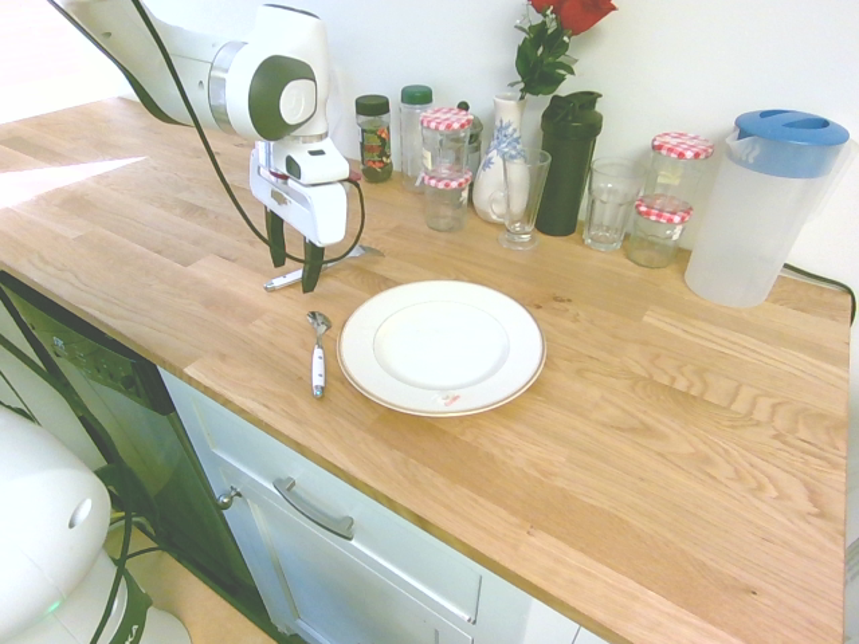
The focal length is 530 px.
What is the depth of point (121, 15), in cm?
46.9
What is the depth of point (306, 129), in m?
0.634
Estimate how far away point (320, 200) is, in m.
0.635
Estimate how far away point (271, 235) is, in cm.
77.7
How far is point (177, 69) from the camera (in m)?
0.530
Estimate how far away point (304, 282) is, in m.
0.741
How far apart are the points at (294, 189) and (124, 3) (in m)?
0.256
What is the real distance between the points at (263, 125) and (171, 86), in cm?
10.0
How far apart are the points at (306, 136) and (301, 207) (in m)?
0.086
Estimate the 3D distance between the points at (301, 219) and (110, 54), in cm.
25.6
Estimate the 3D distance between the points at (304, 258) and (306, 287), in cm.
4.6
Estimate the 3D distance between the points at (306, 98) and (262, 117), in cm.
6.4
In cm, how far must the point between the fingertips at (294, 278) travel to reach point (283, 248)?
5.0
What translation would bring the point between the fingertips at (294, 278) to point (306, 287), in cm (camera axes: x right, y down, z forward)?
2.7, 1.6, -4.0
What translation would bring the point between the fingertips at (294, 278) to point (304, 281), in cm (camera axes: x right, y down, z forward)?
2.5, 0.7, -4.5
